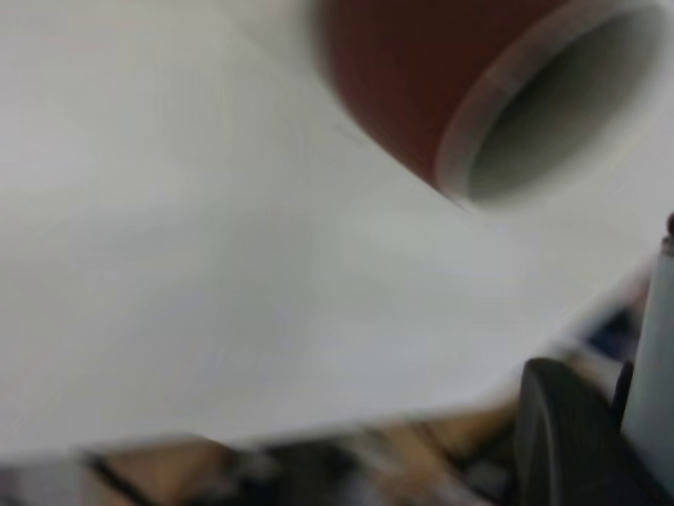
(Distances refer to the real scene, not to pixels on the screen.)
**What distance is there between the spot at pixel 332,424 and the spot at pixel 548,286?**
Roughly 243 mm.

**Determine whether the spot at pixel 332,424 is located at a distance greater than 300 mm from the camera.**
Yes.

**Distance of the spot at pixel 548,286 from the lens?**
Roughly 620 mm.

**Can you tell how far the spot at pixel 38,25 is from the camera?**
Roughly 219 mm.

